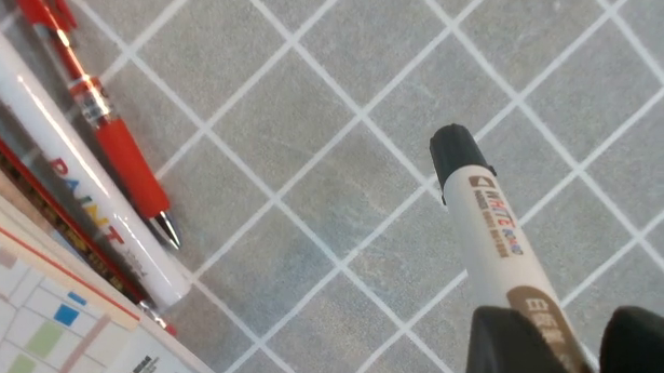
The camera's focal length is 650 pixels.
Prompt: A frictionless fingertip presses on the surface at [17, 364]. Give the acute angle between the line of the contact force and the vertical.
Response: approx. 5°

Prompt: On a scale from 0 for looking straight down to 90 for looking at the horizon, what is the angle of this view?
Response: approx. 8°

